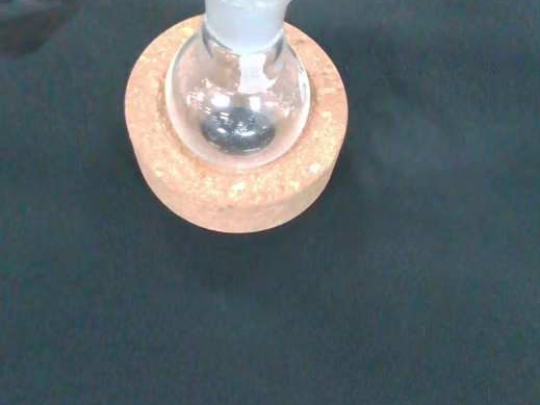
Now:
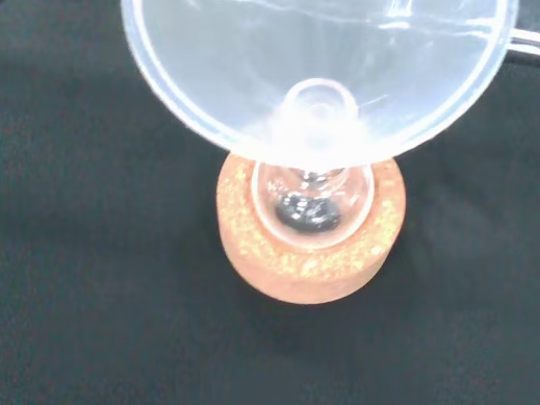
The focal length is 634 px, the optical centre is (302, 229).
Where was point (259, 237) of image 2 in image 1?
[177, 157]
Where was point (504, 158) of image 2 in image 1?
[460, 64]
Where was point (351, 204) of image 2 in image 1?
[285, 116]
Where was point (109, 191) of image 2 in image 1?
[5, 110]
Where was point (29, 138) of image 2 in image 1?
out of view
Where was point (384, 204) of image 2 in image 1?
[323, 115]
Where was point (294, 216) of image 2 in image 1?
[219, 131]
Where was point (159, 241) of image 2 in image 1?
[66, 166]
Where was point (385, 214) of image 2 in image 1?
[325, 127]
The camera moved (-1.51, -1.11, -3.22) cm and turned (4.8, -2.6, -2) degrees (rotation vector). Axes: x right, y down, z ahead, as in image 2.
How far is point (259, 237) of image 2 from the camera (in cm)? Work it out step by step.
Match in image 1: (177, 157)
Lens distortion: small
Corrected for the turn = (177, 157) rotated by (-4.8, 2.6, 2) degrees = (209, 207)
Shift in x = 209 - 259 = -50 px
Pixels from centre = 209 - 302 = -93 px
Depth = (focal length · move right - pixels from centre · move ahead) / shift = (634 · (-1.51) - (-93) · (-3.22)) / (-50) = (-957.34 - 299.46) / (-50) = -1256.8 / (-50) = 25.1 cm
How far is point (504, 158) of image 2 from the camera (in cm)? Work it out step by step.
Match in image 1: (460, 64)
Lens distortion: small
Corrected for the turn = (460, 64) rotated by (-4.8, 2.6, 2) degrees = (493, 124)
Shift in y = 124 - 158 = -34 px
Pixels from centre = 124 - 229 = -105 px
Depth = (focal length · move down - pixels from centre · move ahead) / shift = (634 · (-1.11) - (-105) · (-3.22)) / (-34) = (-703.74 - 338.1) / (-34) = -1041.84 / (-34) = 30.6 cm
